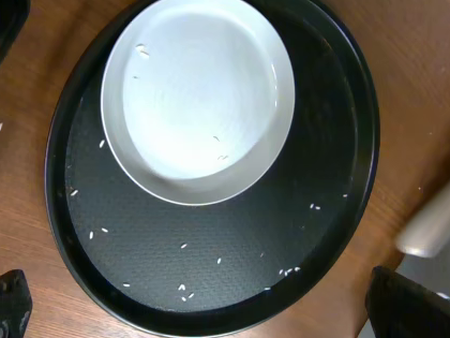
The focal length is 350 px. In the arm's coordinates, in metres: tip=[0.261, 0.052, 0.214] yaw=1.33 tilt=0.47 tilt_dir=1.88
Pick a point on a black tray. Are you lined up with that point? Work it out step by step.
Black tray: pixel (263, 231)
Going straight down, the gripper lands at: (97, 150)
Error right in the image ≈ 0.175 m
Error up in the image ≈ -0.105 m
Image right, in the arm's axes = (cos(yaw), sin(yaw)) = (cos(1.33), sin(1.33)) = (0.238, 0.971)
Image up, in the arm's axes = (-sin(yaw), cos(yaw)) = (-0.971, 0.238)
Move = error right * image right + error up * image up = 0.175 * (0.238, 0.971) + (-0.105) * (-0.971, 0.238) = (0.144, 0.145) m
New position = tip + move = (0.261, 0.052) + (0.144, 0.145) = (0.405, 0.197) m
Length of the move = sqrt(0.144^2 + 0.145^2) = 0.204 m
Lined up (within 0.02 m)? 0.204 >= 0.02, so no
